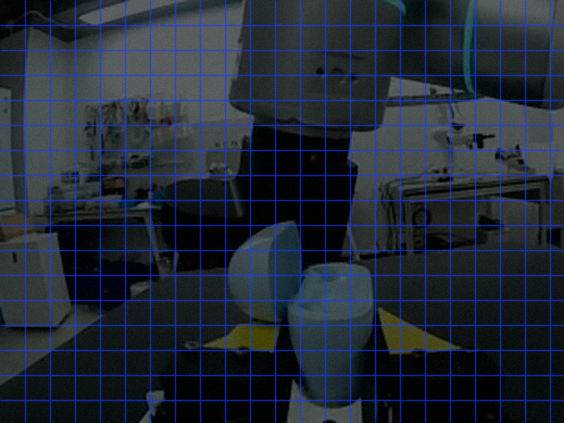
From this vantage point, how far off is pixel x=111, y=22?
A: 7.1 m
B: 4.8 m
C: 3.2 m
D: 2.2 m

C

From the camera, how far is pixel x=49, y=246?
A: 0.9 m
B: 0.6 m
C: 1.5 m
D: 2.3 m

D

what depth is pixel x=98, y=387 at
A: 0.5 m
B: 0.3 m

B

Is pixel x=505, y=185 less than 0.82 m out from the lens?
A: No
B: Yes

A

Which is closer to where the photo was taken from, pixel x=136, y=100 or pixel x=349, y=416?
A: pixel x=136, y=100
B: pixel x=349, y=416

B

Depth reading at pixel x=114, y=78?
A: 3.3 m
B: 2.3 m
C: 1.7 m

A

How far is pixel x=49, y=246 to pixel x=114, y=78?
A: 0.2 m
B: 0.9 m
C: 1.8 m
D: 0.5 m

C

